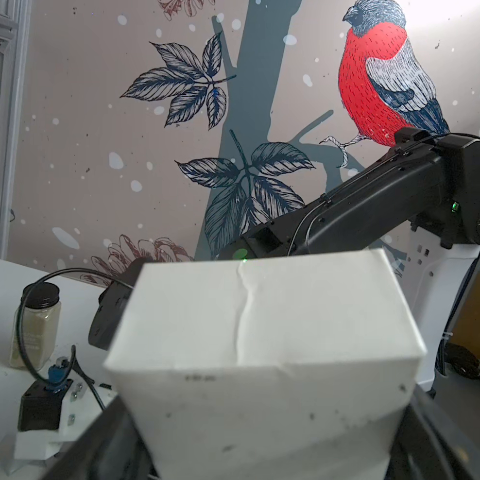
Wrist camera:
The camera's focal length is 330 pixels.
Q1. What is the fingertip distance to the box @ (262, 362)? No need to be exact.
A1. 0.03 metres.

